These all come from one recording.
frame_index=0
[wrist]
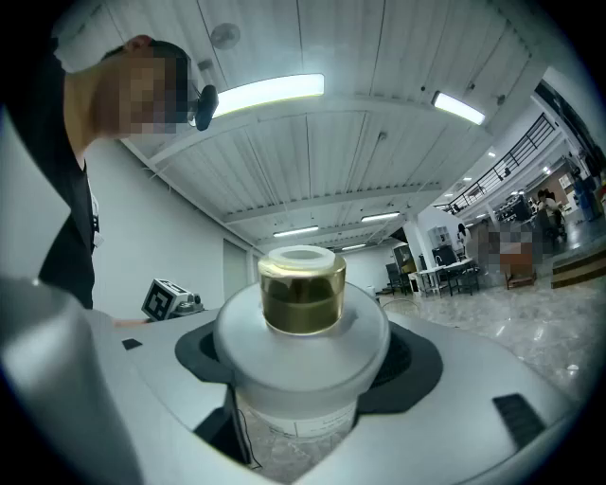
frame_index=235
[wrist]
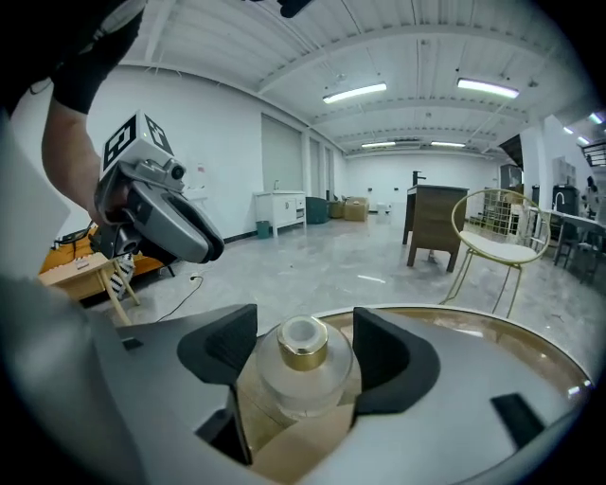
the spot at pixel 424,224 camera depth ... 1.06 m
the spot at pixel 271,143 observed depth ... 2.96 m
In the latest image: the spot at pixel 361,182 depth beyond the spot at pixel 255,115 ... 3.67 m
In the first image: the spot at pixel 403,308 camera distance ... 3.21 m
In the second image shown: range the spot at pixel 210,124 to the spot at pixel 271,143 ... 1.50 m
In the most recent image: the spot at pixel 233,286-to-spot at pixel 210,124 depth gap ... 0.63 m
